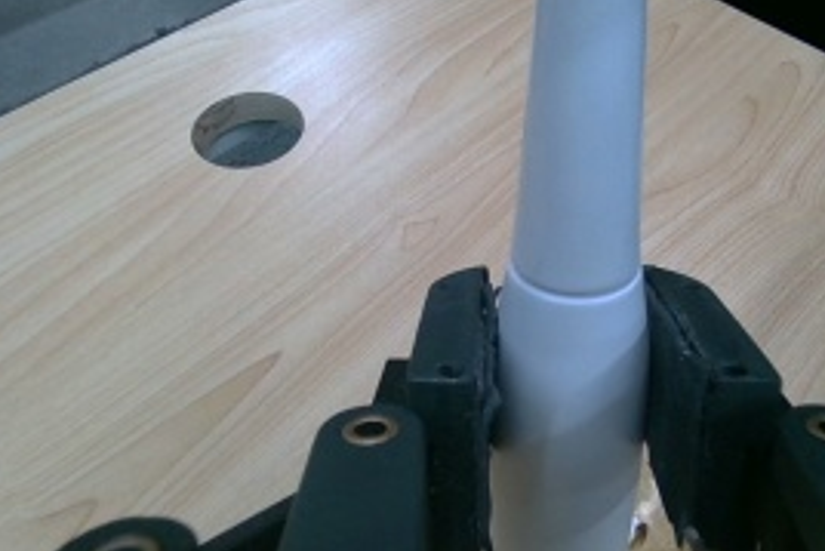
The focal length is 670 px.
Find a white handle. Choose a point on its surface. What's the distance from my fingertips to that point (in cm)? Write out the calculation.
Where the fingertips would meet: pixel (553, 330), depth ≈ 11.4 cm
White handle: pixel (580, 364), depth ≈ 8.8 cm
Ahead = object depth - fingertip depth = 8.8 - 11.4 = -2.6 cm
Right of the fingertips ≈ 0.1 cm
Down from the fingertips ≈ 0.3 cm
Total distance = √(ahead² + right² + down²) = √((-2.6)² + 0.1² + 0.3²) = 2.6 cm
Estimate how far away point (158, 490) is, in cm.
21.1
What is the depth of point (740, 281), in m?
0.269
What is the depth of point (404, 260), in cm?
26.7
